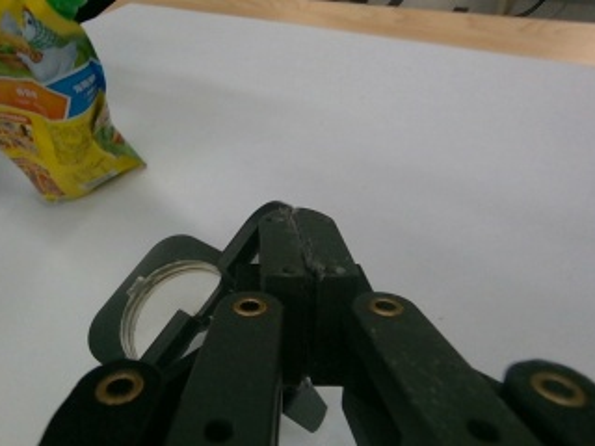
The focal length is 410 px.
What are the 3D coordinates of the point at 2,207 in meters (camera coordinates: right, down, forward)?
(-0.284, -0.015, 0.364)

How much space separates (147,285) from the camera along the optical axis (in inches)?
7.71

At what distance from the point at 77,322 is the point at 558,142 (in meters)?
0.366

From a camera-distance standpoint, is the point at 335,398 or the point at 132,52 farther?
the point at 132,52

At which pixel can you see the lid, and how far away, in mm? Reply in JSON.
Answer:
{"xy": [149, 307], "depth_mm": 192}

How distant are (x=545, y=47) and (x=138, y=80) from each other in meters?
0.408

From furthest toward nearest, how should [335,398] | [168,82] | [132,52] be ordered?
[132,52], [168,82], [335,398]

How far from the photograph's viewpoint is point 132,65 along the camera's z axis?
0.467 metres

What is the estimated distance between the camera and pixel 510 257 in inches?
10.05

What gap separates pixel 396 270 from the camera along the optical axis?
26.4 centimetres

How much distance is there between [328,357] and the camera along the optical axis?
0.083 m

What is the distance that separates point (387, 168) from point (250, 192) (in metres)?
0.107

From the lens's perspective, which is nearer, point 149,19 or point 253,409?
point 253,409

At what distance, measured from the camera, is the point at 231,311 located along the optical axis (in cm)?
7.1

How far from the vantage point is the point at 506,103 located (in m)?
0.326

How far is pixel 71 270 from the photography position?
30.9 centimetres

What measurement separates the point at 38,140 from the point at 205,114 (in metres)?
0.152

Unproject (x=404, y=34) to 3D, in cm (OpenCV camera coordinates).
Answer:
(11.1, -19.8, 43.3)
